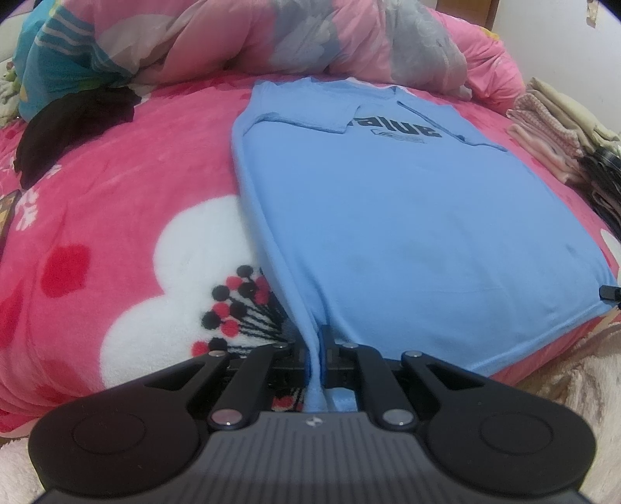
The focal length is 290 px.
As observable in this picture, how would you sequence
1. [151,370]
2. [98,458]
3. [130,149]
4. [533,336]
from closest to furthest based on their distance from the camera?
[98,458], [151,370], [533,336], [130,149]

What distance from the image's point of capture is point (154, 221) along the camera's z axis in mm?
189

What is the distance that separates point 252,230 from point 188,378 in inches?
4.93

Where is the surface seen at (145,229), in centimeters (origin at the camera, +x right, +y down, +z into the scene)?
(-11.9, -2.6, 18.3)

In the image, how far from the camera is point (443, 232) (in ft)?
0.735

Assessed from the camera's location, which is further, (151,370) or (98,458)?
(151,370)

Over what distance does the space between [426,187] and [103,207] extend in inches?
11.69

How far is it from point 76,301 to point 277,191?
0.172 meters

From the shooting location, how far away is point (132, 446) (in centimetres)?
4.4

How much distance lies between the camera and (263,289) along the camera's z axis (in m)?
0.170

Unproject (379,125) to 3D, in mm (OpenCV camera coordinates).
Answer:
(95, -198, 369)

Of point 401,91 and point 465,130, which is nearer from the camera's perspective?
point 465,130

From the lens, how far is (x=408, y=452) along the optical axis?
0.157 ft

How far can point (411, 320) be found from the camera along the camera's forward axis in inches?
6.69

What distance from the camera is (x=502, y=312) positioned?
187mm

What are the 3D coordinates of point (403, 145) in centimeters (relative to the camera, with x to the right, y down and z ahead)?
(11.5, -15.1, 33.1)

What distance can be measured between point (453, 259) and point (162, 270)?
206mm

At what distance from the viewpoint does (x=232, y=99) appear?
0.389 meters

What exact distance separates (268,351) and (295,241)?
4.09 inches

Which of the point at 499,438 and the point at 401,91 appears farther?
the point at 401,91

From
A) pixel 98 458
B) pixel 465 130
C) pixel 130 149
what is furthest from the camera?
pixel 465 130

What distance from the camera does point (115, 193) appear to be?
0.654 ft

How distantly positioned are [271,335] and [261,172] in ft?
0.489
